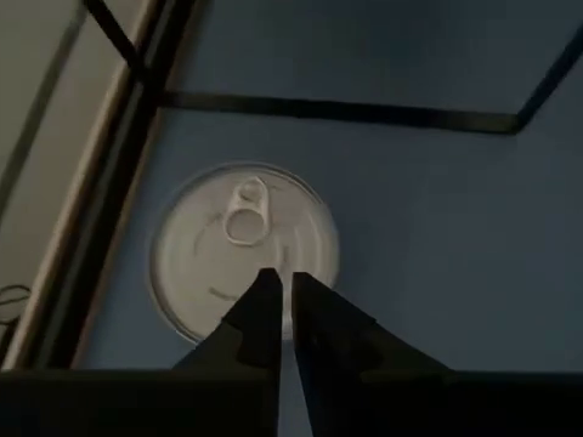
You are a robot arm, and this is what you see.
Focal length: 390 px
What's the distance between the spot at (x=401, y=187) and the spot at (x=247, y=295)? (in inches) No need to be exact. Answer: 5 in.
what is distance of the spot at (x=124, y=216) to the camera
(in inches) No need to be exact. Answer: 9 in.
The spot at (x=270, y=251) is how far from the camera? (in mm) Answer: 172 mm.
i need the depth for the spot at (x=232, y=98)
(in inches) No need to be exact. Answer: 9 in.
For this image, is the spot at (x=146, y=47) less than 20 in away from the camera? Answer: Yes.
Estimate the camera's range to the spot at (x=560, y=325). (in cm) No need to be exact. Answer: 18 cm.
